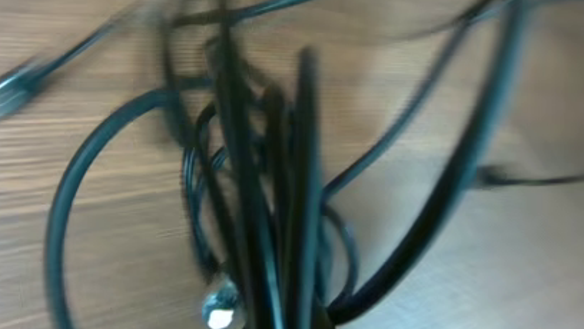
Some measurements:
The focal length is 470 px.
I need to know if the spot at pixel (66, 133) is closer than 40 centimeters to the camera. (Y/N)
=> Y.
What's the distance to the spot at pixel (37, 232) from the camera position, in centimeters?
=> 21
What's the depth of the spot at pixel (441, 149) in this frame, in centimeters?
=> 35
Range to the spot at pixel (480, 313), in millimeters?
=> 368
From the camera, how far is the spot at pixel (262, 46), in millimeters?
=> 268
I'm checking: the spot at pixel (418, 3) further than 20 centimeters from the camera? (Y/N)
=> Y.
